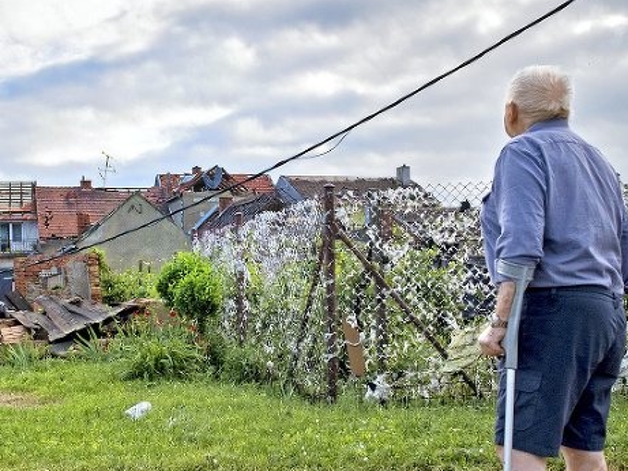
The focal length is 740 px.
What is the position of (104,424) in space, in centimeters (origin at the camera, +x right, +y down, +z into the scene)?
(-174, 157, 592)

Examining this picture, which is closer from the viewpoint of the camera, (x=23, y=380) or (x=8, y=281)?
(x=23, y=380)

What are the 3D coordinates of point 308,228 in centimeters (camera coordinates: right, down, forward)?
(-7, -7, 745)

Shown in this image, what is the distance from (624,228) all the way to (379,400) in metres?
3.71

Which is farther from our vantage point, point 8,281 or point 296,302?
point 8,281

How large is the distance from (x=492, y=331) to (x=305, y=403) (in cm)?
400

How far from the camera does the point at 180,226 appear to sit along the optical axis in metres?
52.4

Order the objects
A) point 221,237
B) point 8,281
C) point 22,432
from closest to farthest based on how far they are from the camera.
point 22,432, point 221,237, point 8,281

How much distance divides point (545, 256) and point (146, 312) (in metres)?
10.4

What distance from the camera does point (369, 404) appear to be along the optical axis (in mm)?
6476

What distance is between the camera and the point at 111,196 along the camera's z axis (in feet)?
214

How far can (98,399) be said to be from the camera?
7.15 m

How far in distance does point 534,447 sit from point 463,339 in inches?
135

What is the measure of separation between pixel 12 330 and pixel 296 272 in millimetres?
5754

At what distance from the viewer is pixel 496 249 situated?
3.05 meters

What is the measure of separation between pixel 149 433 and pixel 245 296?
154 inches

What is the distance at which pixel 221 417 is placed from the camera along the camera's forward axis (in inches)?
240

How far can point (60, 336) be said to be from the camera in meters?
11.3

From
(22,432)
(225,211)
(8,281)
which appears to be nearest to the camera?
(22,432)

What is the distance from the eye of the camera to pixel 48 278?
57.4 feet

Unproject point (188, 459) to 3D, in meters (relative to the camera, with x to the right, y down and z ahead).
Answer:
(-0.79, 1.42, 4.58)

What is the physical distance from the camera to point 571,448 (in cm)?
310

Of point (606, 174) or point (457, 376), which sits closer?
point (606, 174)
